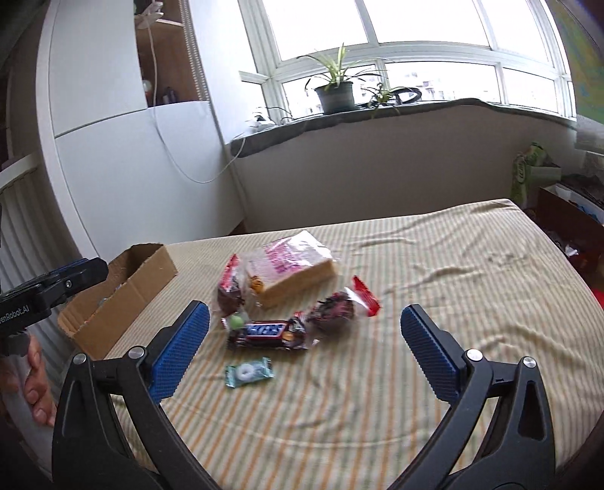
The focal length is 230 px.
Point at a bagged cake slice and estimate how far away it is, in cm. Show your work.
Pixel: (279, 269)
Endpoints: (247, 285), (326, 247)
Apparent size = sqrt((326 - 247)**2 + (285 - 247)**2) = 88 px
True size ~ 11.0 cm
Depth = focal length * true size / apparent size = 230 * 11.0 / 88 = 28.8 cm
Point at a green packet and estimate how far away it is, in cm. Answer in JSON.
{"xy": [250, 371], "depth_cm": 18.6}
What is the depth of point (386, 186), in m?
0.74
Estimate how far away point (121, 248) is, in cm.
42.6
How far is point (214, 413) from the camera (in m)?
0.15
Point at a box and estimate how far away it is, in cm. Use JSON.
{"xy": [118, 302], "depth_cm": 26.5}
